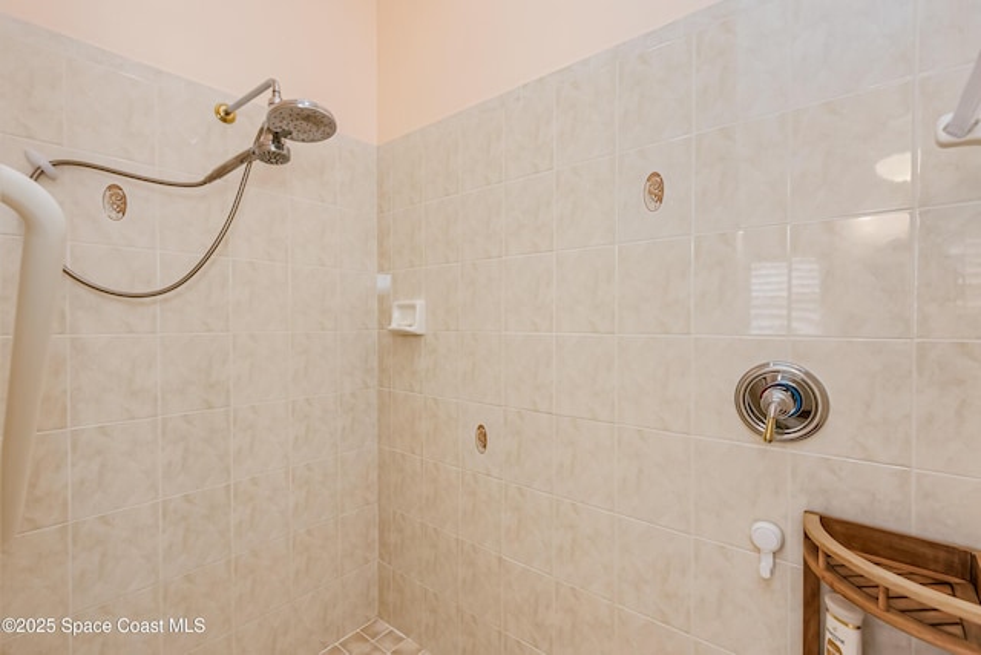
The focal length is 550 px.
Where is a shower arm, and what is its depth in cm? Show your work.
Position in the image: (247, 98)
Endpoints: (216, 115), (278, 85)
Span in pixels = √((278 - 216)² + (115 - 85)²) = 69 px
Actual span ≈ 15.6 cm
Distance = focal length · actual span / span in pixels = 550 · 15.6 / 69 = 124.3 cm
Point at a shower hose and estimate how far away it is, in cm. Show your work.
Position in the image: (161, 183)
Endpoints: (31, 178), (227, 229)
Span in pixels = √((227 - 31)² + (229 - 178)²) = 203 px
Actual span ≈ 41.8 cm
Distance = focal length · actual span / span in pixels = 550 · 41.8 / 203 = 113.3 cm
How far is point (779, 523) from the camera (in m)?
0.926
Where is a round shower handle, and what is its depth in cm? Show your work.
Position in the image: (780, 402)
Endpoints: (736, 390), (826, 413)
Span in pixels = √((826 - 736)² + (413 - 390)²) = 93 px
Actual span ≈ 15.5 cm
Distance = focal length · actual span / span in pixels = 550 · 15.5 / 93 = 91.7 cm
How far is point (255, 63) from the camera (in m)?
1.334
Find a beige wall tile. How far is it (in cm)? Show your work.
Position in the image: (853, 155)
Endpoints: (791, 220), (911, 88)
Span in pixels = √((911 - 791)² + (220 - 88)²) = 178 px
Actual span ≈ 28.0 cm
Distance = focal length · actual span / span in pixels = 550 · 28.0 / 178 = 86.5 cm
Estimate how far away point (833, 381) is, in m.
0.879
